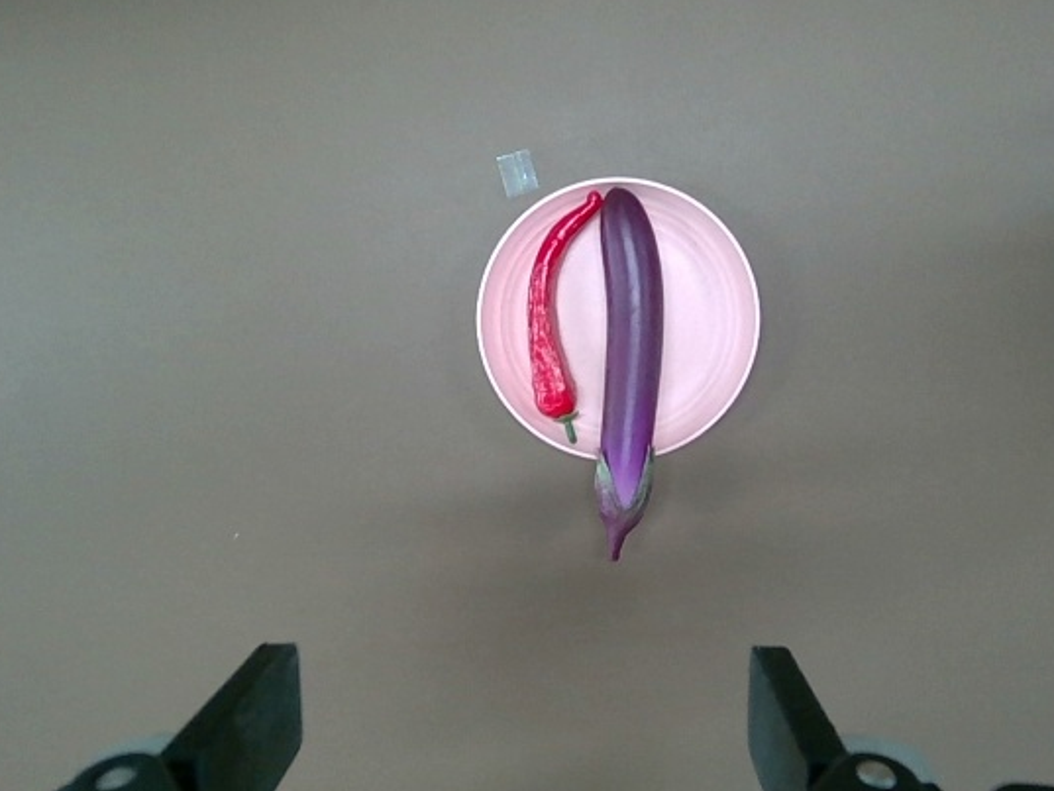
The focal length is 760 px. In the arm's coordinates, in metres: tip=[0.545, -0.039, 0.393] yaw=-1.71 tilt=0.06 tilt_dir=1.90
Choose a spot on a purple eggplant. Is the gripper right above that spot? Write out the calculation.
Purple eggplant: pixel (631, 338)
Spot straight below the gripper: (591, 398)
Offset right in the picture ≈ 0.029 m
Offset up in the picture ≈ 0.046 m
Picture right, in the arm's axes = (cos(yaw), sin(yaw)) = (cos(-1.71), sin(-1.71)) = (-0.139, -0.990)
Picture up, in the arm's axes = (-sin(yaw), cos(yaw)) = (0.990, -0.139)
Move = offset right × picture right + offset up × picture up = 0.029 × (-0.139, -0.990) + 0.046 × (0.990, -0.139) = (0.042, -0.035) m
Goal = tip + move = (0.545, -0.039) + (0.042, -0.035) = (0.587, -0.074) m
Length of the move = √(0.042² + (-0.035)²) = 0.055 m
Lined up (within 0.02 m)? 0.055 ≥ 0.02, so no
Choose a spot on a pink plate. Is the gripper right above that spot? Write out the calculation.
Pink plate: pixel (709, 316)
Spot straight below the gripper: (591, 398)
Offset right in the picture ≈ 0.086 m
Offset up in the picture ≈ 0.058 m
Picture right, in the arm's axes = (cos(yaw), sin(yaw)) = (cos(-1.71), sin(-1.71)) = (-0.139, -0.990)
Picture up, in the arm's axes = (-sin(yaw), cos(yaw)) = (0.990, -0.139)
Move = offset right × picture right + offset up × picture up = 0.086 × (-0.139, -0.990) + 0.058 × (0.990, -0.139) = (0.045, -0.093) m
Goal = tip + move = (0.545, -0.039) + (0.045, -0.093) = (0.590, -0.132) m
Length of the move = √(0.045² + (-0.093)²) = 0.103 m
Lined up (within 0.02 m)? 0.103 ≥ 0.02, so no
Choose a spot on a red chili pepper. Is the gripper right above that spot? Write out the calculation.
Red chili pepper: pixel (542, 313)
Spot straight below the gripper: (591, 398)
Offset right in the picture ≈ -0.032 m
Offset up in the picture ≈ 0.063 m
Picture right, in the arm's axes = (cos(yaw), sin(yaw)) = (cos(-1.71), sin(-1.71)) = (-0.139, -0.990)
Picture up, in the arm's axes = (-sin(yaw), cos(yaw)) = (0.990, -0.139)
Move = offset right × picture right + offset up × picture up = -0.032 × (-0.139, -0.990) + 0.063 × (0.990, -0.139) = (0.067, 0.023) m
Goal = tip + move = (0.545, -0.039) + (0.067, 0.023) = (0.612, -0.016) m
Length of the move = √(0.067² + 0.023²) = 0.071 m
Lined up (within 0.02 m)? 0.071 ≥ 0.02, so no
